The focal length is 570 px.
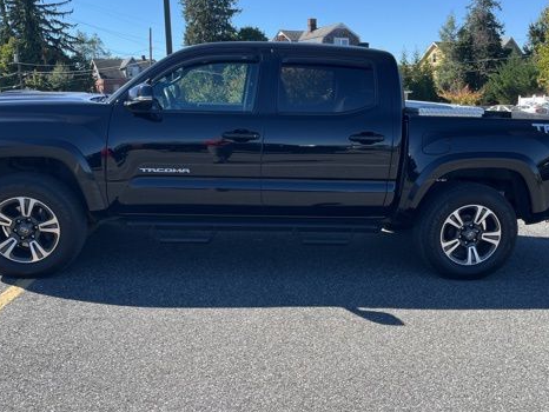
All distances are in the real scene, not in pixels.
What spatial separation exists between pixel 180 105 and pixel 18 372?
243 centimetres

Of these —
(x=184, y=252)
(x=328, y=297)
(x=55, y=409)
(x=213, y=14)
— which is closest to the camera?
(x=55, y=409)

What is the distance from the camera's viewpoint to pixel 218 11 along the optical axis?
6366cm

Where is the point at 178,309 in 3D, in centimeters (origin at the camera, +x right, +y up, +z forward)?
(-71, -76, 422)

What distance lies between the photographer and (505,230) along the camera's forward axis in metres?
4.90

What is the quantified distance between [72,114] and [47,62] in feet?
223

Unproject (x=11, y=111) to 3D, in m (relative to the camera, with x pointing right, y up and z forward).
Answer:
(-2.10, 0.76, 4.56)

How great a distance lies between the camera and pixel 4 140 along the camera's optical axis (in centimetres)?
452

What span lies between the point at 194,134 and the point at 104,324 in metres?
1.64

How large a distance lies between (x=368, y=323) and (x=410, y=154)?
1.52 metres

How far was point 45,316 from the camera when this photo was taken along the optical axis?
4.04 m

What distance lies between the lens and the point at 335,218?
194 inches

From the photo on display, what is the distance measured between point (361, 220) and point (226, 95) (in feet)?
5.13

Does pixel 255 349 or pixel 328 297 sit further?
pixel 328 297

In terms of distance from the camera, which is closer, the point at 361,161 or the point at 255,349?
the point at 255,349

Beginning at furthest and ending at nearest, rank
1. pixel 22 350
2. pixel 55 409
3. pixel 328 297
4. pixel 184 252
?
pixel 184 252 → pixel 328 297 → pixel 22 350 → pixel 55 409

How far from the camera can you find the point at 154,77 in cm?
474

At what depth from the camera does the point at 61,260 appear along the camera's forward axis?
475 centimetres

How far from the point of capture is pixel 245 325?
3.96 meters

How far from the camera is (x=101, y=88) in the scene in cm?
6083

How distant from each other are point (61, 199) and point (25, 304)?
2.91 ft

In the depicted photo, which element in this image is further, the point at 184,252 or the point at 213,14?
the point at 213,14

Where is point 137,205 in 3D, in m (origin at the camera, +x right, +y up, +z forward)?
(-1.15, 0.00, 4.79)
